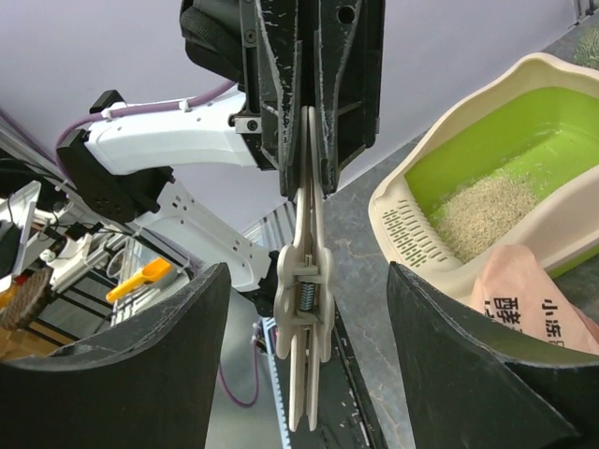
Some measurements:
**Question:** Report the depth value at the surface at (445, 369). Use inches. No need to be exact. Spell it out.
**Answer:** three inches

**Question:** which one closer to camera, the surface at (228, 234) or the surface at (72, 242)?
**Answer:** the surface at (228, 234)

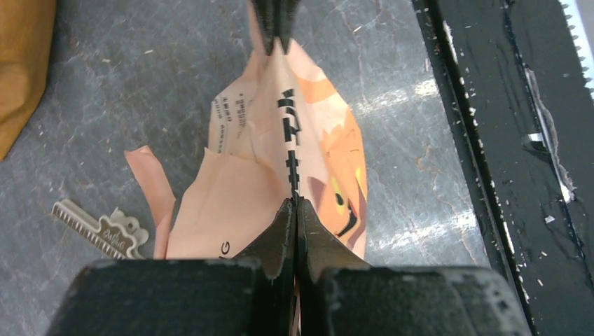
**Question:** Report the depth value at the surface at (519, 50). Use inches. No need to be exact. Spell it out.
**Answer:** twelve inches

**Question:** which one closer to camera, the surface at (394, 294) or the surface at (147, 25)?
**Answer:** the surface at (394, 294)

